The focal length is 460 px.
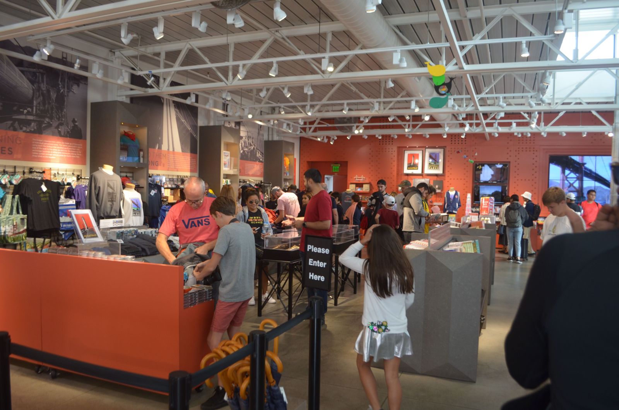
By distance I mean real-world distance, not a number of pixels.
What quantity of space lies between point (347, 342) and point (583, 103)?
10151mm

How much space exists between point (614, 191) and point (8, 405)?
2.18 meters

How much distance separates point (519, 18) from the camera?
6.48 m

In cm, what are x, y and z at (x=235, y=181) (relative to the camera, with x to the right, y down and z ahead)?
(-217, -68, 1355)

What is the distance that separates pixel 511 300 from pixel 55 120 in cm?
847

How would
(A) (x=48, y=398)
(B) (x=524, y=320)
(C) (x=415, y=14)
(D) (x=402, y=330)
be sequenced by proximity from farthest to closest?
1. (C) (x=415, y=14)
2. (A) (x=48, y=398)
3. (D) (x=402, y=330)
4. (B) (x=524, y=320)

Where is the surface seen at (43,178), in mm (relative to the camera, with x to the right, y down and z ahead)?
(-4453, -437, 7676)

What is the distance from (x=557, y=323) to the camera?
97 cm

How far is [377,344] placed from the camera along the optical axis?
2.86 metres

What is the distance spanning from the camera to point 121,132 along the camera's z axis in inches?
391

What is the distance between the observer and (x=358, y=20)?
5.80m

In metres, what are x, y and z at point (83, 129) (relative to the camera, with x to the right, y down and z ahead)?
(-4.51, -1.51, 9.15)

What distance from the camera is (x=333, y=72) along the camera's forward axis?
827 centimetres

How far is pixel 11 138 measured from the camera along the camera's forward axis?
771 cm

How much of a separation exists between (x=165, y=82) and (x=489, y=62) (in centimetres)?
662

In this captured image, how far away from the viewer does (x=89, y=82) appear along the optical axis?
9273 millimetres

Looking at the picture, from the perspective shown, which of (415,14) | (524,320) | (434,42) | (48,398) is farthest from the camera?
(434,42)

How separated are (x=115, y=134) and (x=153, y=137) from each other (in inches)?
78.1

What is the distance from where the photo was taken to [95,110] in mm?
9234

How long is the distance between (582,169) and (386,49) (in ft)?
39.3

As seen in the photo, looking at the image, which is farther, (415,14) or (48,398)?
(415,14)

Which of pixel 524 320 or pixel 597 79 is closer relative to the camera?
pixel 524 320

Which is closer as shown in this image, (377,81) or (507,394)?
(507,394)
